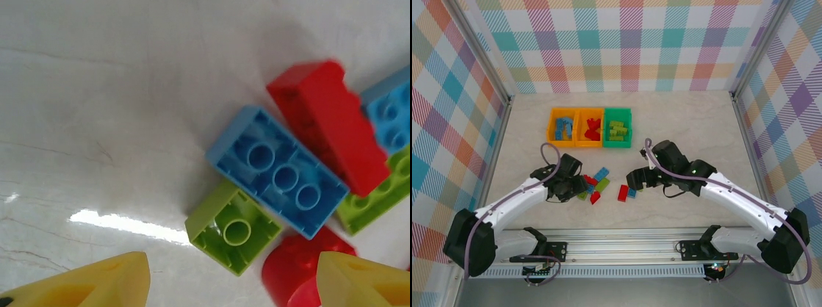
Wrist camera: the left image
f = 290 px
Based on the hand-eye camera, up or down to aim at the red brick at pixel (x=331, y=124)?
up
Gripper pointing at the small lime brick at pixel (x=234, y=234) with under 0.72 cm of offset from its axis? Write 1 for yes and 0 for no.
0
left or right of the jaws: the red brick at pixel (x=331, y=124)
right
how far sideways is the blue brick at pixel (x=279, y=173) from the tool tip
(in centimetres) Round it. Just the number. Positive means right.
2
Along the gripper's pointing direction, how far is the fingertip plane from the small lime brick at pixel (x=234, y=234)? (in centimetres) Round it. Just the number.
4
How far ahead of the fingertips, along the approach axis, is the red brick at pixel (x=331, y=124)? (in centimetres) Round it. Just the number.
5
